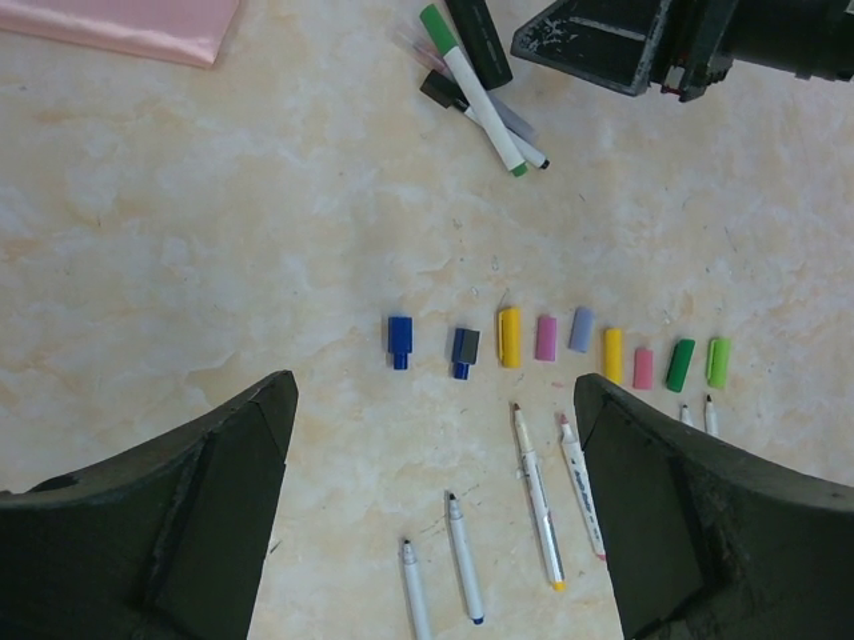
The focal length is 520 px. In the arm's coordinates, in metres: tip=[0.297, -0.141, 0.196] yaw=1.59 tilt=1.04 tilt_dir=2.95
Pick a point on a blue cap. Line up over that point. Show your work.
Blue cap: at (398, 323)
Where the gripper would land: (340, 387)
Error right in the picture: about 0.033 m
Error up in the picture: about 0.039 m
Picture right, in the arm's axes = (cos(yaw), sin(yaw)) = (cos(1.59), sin(1.59)) = (-0.019, 1.000)
Picture up, in the arm's axes = (-sin(yaw), cos(yaw)) = (-1.000, -0.019)
Move = error right * picture right + error up * picture up = 0.033 * (-0.019, 1.000) + 0.039 * (-1.000, -0.019) = (-0.040, 0.032) m
New position = tip + move = (0.297, -0.141) + (-0.040, 0.032) = (0.257, -0.109) m
Distance to move = sqrt((-0.040)^2 + 0.032^2) = 0.051 m
Lined up before the move (within 0.02 m)? 0.051 >= 0.02, so no
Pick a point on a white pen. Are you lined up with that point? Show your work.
White pen: at (529, 456)
Where the gripper would land: (340, 387)
Error right in the picture: about 0.128 m
Error up in the picture: about -0.047 m
Picture right, in the arm's axes = (cos(yaw), sin(yaw)) = (cos(1.59), sin(1.59)) = (-0.019, 1.000)
Picture up, in the arm's axes = (-sin(yaw), cos(yaw)) = (-1.000, -0.019)
Move = error right * picture right + error up * picture up = 0.128 * (-0.019, 1.000) + (-0.047) * (-1.000, -0.019) = (0.045, 0.129) m
New position = tip + move = (0.297, -0.141) + (0.045, 0.129) = (0.342, -0.012) m
Distance to move = sqrt(0.045^2 + 0.129^2) = 0.137 m
Lined up (within 0.02 m)? 0.137 >= 0.02, so no
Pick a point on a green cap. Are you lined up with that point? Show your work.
Green cap: at (443, 39)
Where the gripper would land: (340, 387)
Error right in the picture: about 0.055 m
Error up in the picture: about 0.223 m
Picture right, in the arm's axes = (cos(yaw), sin(yaw)) = (cos(1.59), sin(1.59)) = (-0.019, 1.000)
Picture up, in the arm's axes = (-sin(yaw), cos(yaw)) = (-1.000, -0.019)
Move = error right * picture right + error up * picture up = 0.055 * (-0.019, 1.000) + 0.223 * (-1.000, -0.019) = (-0.224, 0.051) m
New position = tip + move = (0.297, -0.141) + (-0.224, 0.051) = (0.073, -0.090) m
Distance to move = sqrt((-0.224)^2 + 0.051^2) = 0.230 m
Lined up (within 0.02 m)? 0.230 >= 0.02, so no
